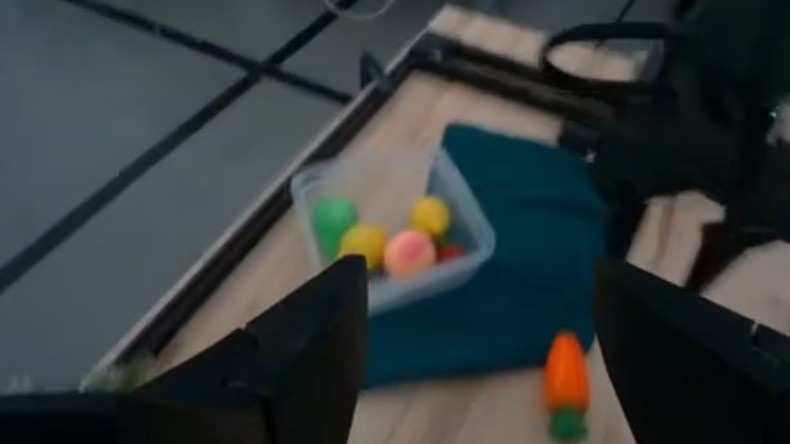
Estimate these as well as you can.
<question>I need to center on the small orange toy carrot at x=563, y=369. Shift left or right?</question>
<answer>Right.</answer>
<question>Seen from my wrist camera, is the small orange toy carrot at x=563, y=369 above or below my line, and how far?</question>
<answer>0.260 m down.</answer>
<question>What is the remaining forward travel for the fingers to reach the small orange toy carrot at x=563, y=369?</question>
<answer>About 0.313 m.</answer>
